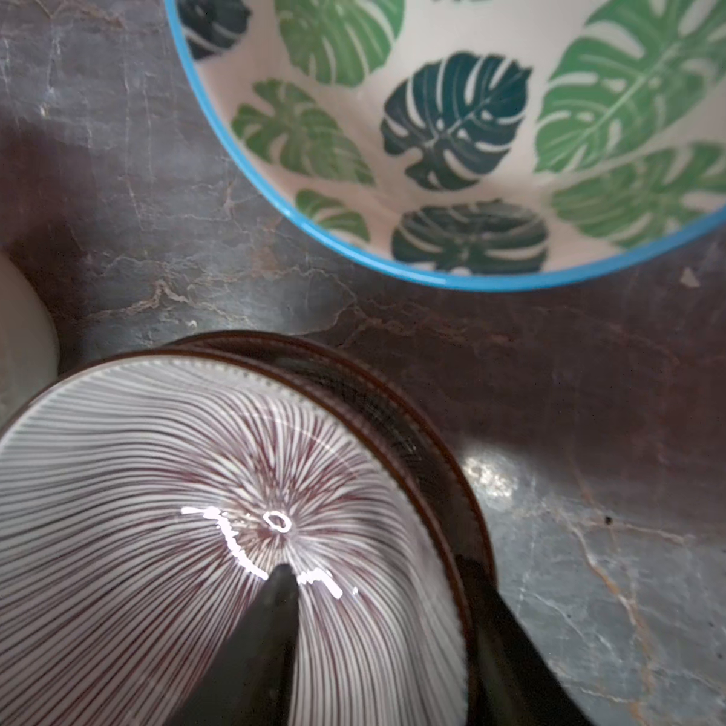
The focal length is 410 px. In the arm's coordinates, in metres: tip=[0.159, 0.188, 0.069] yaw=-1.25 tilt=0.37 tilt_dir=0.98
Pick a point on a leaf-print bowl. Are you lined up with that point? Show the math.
Leaf-print bowl: at (492, 144)
Going straight down, the gripper lands at: (409, 472)
Error right in the picture ≈ 0.023 m
Error up in the picture ≈ 0.099 m
Picture right, in the arm's axes = (cos(yaw), sin(yaw)) = (cos(-1.25), sin(-1.25)) = (0.315, -0.949)
Picture up, in the arm's axes = (-sin(yaw), cos(yaw)) = (0.949, 0.315)
Move = error right · picture right + error up · picture up = 0.023 · (0.315, -0.949) + 0.099 · (0.949, 0.315) = (0.101, 0.009) m
Goal = tip + move = (0.159, 0.188) + (0.101, 0.009) = (0.260, 0.197) m
Distance to move = √(0.101² + 0.009²) = 0.101 m
Lined up (within 0.02 m)? 0.101 ≥ 0.02, so no
